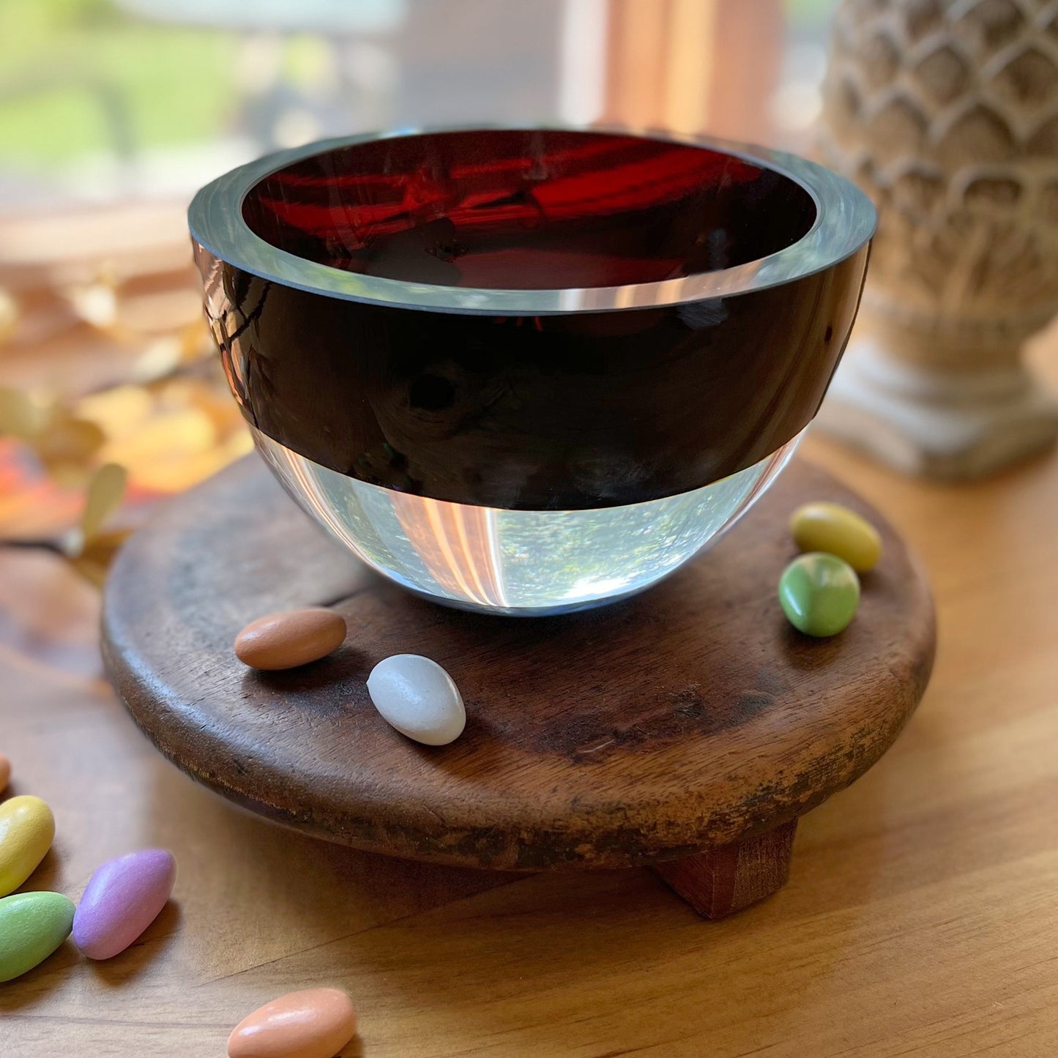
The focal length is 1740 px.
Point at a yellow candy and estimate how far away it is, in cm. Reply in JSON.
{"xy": [837, 534], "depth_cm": 41.2}
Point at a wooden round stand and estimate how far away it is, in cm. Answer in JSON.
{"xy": [542, 698], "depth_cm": 36.3}
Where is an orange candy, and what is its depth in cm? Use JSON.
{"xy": [290, 638], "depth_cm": 36.8}
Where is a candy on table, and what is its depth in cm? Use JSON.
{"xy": [123, 901], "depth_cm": 35.4}
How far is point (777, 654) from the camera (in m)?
0.38
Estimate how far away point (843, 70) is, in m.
0.53
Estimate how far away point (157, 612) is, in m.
0.39
